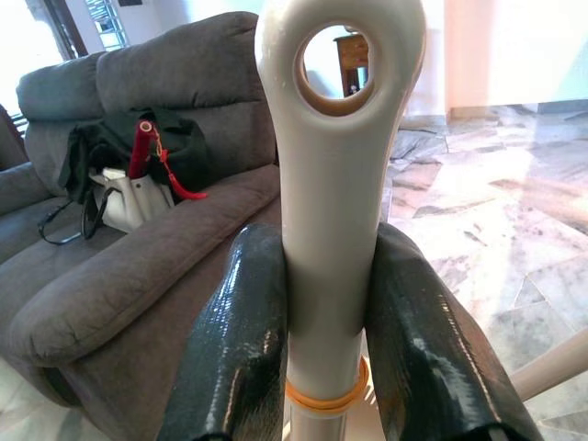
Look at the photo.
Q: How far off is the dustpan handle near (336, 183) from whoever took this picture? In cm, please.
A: 6.7
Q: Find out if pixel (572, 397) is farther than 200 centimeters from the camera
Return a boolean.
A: False
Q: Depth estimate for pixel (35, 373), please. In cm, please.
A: 76.5
